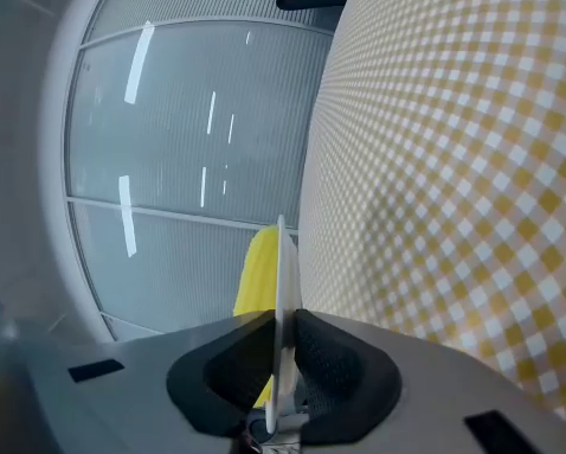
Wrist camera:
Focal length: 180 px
Find the depth of pixel (384, 257).
(1) 11.7 centimeters (2) 18.2 centimeters (3) 7.5 centimeters
=> (2)
closer one? pixel (418, 282) / pixel (372, 306)
(1) pixel (372, 306) (2) pixel (418, 282)
=> (2)
Does the camera see pixel (132, 241) at a greater distance than pixel (388, 97)?
(1) Yes (2) No
=> (1)
